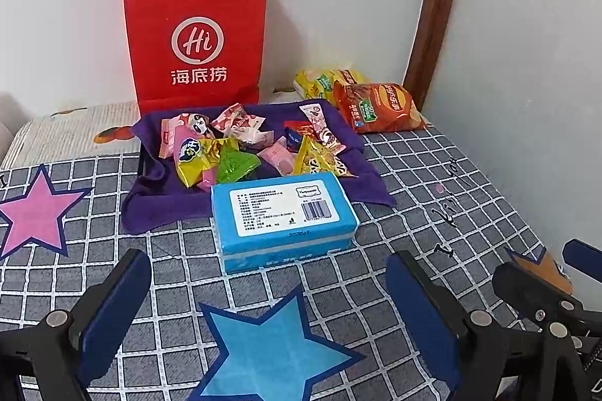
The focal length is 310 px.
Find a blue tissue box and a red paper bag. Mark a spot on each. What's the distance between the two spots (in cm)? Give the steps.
Blue tissue box: at (286, 218), depth ≈ 33.6 cm
Red paper bag: at (196, 21), depth ≈ 44.4 cm
Difference in the image plane ≈ 31.4 cm
Depth difference = 44.4 − 33.6 = 10.8 cm
Distance = √(difference in the image plane² + depth difference²) = √(31.4² + 10.8²) = 33.2 cm
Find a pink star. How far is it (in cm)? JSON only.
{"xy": [34, 216], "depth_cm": 35.9}
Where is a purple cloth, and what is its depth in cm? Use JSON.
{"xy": [159, 200], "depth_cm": 37.1}
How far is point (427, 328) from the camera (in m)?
0.077
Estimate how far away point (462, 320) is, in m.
0.067
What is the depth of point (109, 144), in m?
0.500
